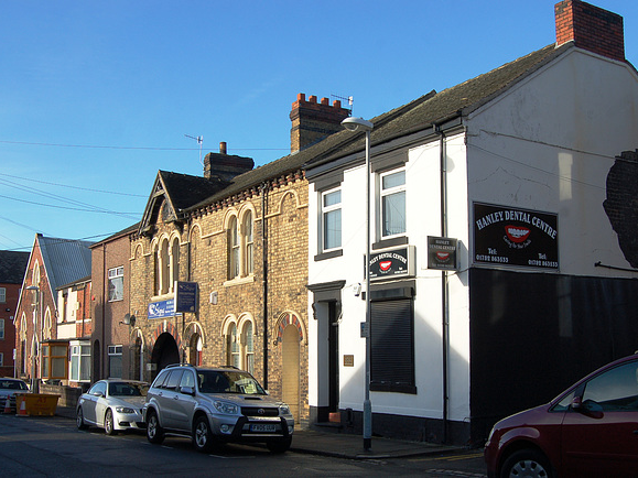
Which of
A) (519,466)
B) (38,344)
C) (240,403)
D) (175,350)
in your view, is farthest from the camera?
(38,344)

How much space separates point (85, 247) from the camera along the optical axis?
54.8m

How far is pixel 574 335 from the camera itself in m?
16.1

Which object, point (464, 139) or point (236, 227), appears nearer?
point (464, 139)

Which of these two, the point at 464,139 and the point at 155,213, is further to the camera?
the point at 155,213

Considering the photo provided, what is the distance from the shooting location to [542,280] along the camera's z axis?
15.8 metres

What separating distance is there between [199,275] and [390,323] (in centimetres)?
1111

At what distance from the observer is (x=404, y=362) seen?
15959 millimetres

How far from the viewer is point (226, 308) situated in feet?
78.5

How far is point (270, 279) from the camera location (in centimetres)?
2159

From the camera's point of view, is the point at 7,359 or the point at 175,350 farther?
the point at 7,359

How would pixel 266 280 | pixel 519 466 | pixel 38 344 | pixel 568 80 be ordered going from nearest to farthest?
1. pixel 519 466
2. pixel 568 80
3. pixel 266 280
4. pixel 38 344

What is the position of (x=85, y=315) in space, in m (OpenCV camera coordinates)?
(-12.12, 3.97, 37.07)

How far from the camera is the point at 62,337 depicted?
1622 inches

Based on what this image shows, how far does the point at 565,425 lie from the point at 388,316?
28.9 ft

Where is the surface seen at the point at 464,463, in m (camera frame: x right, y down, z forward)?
(2.52, 3.88, 12.37)

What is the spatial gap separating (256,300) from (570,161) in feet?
33.7

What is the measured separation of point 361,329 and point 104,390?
8.91 meters

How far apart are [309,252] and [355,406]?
4572 millimetres

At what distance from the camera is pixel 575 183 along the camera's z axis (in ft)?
55.3

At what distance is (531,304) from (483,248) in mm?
1776

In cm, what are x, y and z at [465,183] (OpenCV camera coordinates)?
(305, -116, 1486)

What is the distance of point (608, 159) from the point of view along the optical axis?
17651 mm
